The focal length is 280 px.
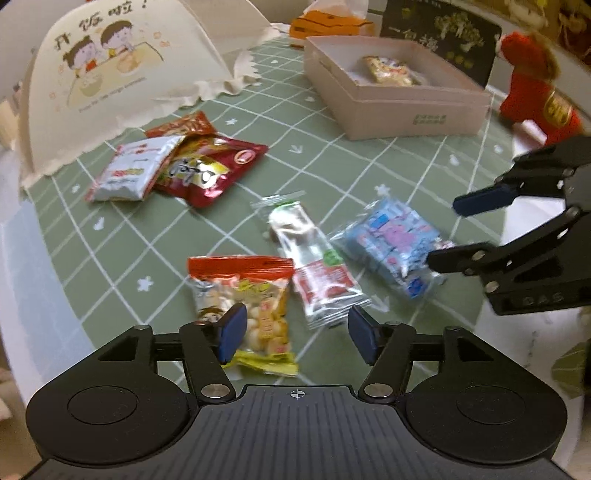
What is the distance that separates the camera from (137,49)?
28.6 centimetres

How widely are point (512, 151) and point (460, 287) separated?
0.266 m

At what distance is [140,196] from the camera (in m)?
0.215

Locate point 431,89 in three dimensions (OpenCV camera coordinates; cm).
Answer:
(14.5, -16.6, 23.8)

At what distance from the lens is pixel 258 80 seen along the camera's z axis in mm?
374

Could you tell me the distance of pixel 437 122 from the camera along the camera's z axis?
0.276 m

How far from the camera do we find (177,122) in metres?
0.289

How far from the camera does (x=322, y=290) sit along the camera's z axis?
0.602 ft

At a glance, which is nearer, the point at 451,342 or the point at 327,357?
the point at 451,342

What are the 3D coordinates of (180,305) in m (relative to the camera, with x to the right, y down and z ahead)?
(-0.084, 0.045, 0.185)

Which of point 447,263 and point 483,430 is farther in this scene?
point 447,263

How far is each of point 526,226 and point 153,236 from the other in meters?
0.371

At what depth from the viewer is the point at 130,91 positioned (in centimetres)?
30.9

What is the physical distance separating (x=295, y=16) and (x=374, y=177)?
3.487ft

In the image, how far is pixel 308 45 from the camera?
1.054 ft

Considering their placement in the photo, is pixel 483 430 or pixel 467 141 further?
pixel 467 141

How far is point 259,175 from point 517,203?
0.938ft
